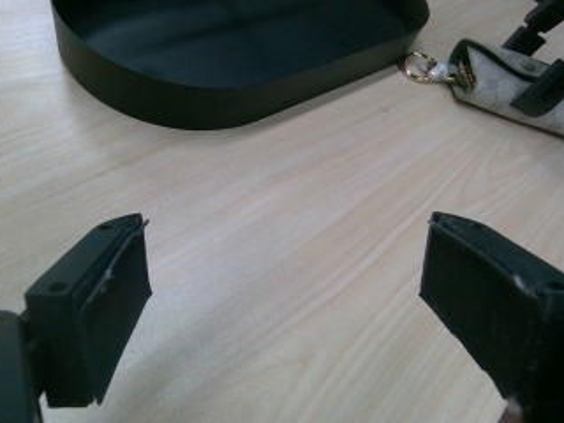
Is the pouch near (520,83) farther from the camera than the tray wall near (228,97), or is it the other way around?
The pouch.
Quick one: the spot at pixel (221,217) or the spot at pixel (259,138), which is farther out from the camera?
The spot at pixel (259,138).
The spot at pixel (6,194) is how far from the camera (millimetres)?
150 mm.
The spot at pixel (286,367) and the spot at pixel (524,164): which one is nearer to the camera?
The spot at pixel (286,367).
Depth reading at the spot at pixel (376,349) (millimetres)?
165 mm.
